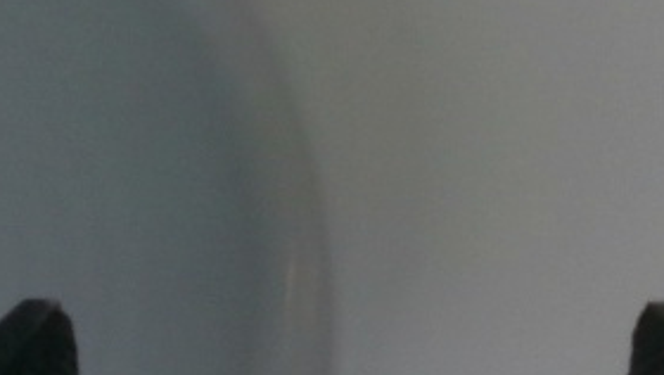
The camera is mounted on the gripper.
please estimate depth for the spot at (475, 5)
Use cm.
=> 18.2 cm
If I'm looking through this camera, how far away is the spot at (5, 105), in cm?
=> 18.8 cm
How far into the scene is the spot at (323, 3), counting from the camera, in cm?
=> 18.4 cm
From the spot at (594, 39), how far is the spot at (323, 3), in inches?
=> 1.8 in
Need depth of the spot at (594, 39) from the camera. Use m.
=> 0.182 m
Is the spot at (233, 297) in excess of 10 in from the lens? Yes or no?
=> No
